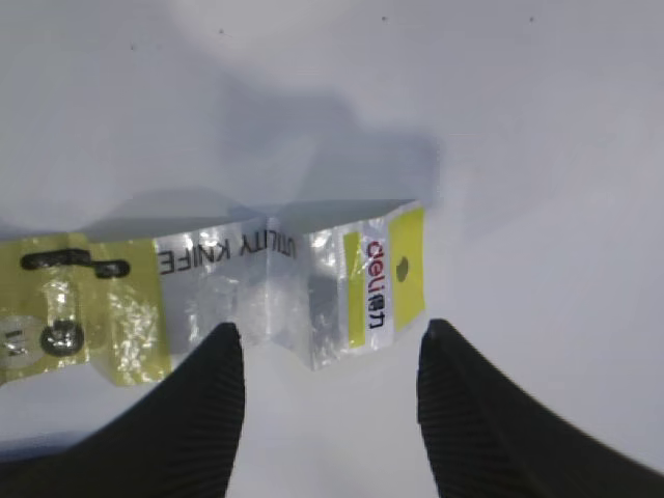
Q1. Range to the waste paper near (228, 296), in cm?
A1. About 14 cm

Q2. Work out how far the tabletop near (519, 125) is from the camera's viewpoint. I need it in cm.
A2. About 15 cm

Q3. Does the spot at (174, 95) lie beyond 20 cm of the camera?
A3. No

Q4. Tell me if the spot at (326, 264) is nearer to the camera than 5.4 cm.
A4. No

